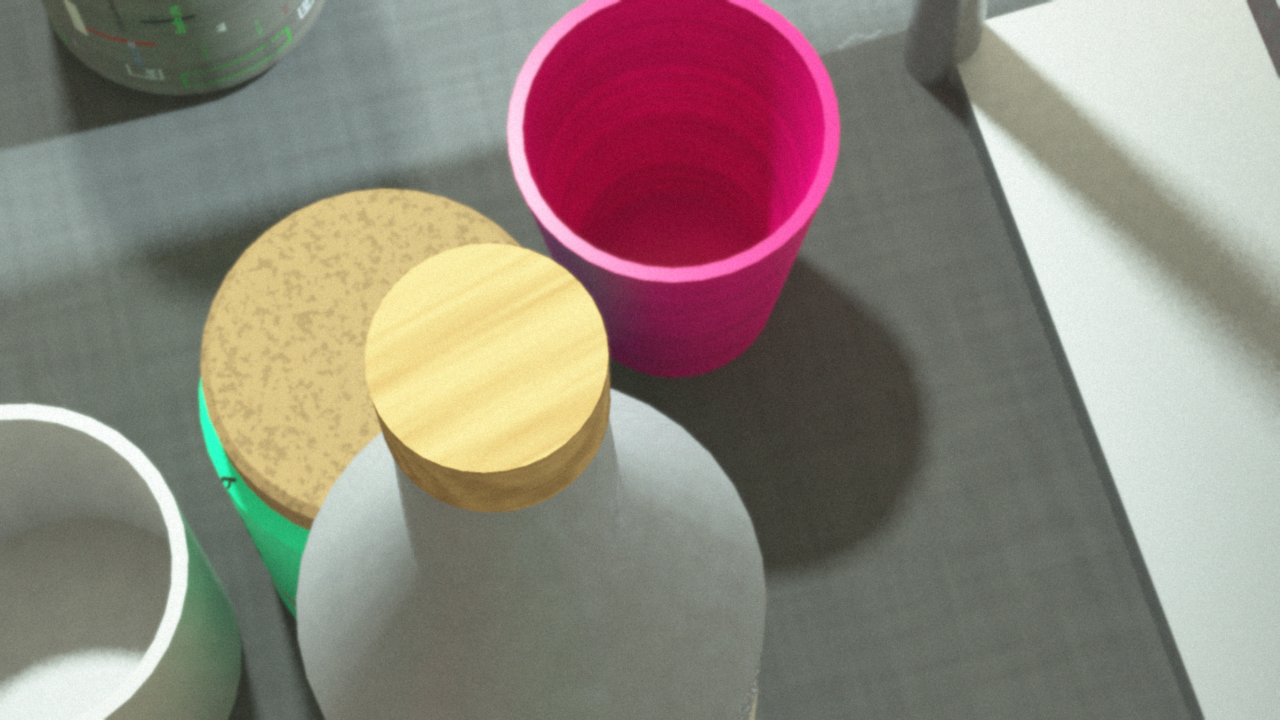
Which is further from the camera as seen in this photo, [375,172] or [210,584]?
[375,172]

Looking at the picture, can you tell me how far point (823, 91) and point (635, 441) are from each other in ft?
0.599

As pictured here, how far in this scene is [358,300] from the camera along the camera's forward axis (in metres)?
0.551

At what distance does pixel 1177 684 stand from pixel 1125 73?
14.7 centimetres

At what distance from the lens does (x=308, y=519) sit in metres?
0.540

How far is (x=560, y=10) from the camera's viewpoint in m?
0.699

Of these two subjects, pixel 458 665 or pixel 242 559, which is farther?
pixel 242 559

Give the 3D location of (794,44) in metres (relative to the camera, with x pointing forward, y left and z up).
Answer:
(0.597, -0.033, 0.067)

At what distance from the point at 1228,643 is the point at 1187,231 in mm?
99

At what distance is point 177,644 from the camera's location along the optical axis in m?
0.575

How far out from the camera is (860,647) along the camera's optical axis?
0.643 m

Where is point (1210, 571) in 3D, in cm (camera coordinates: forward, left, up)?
(63.5, -12.8, -4.8)

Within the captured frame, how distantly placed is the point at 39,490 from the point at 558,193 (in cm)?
13.3

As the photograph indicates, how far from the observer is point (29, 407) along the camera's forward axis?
1.920 ft

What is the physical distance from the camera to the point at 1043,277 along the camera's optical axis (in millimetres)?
660

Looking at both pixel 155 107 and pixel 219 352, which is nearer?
pixel 219 352

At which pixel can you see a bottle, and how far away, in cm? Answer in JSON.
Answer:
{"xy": [523, 524], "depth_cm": 36.7}

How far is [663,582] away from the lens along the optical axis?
1.379ft
